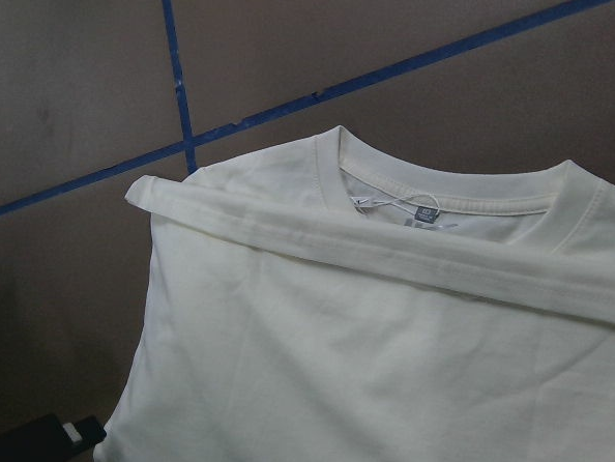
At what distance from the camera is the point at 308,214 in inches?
15.02

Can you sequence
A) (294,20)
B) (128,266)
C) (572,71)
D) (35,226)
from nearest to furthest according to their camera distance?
(572,71) < (294,20) < (128,266) < (35,226)

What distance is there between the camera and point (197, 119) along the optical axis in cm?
43.7

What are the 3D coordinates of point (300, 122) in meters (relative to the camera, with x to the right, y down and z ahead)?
(-0.006, -0.090, 0.395)

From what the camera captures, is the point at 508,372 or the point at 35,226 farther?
the point at 35,226

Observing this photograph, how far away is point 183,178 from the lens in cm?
43.8

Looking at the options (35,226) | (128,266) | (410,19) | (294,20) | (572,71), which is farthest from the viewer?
(35,226)

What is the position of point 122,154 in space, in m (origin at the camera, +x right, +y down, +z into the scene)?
(-0.181, -0.075, 0.469)

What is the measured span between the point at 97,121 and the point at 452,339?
1.297ft

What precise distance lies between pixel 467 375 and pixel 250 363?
168mm

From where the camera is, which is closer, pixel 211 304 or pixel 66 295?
pixel 211 304

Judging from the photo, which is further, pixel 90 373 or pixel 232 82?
pixel 90 373

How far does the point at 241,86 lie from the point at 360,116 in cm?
11.6

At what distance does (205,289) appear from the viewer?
413 mm

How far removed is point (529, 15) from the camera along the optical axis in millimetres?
332

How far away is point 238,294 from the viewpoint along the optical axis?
40.1 cm

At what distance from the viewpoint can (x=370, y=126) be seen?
0.372m

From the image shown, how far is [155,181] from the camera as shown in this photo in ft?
1.435

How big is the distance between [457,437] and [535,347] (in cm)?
8.2

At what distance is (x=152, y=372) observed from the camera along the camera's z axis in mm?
424

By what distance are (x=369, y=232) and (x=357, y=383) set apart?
11.2 cm

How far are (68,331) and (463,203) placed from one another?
1.290 ft

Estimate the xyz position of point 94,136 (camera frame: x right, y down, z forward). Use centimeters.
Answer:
(-21.6, -9.6, 48.6)
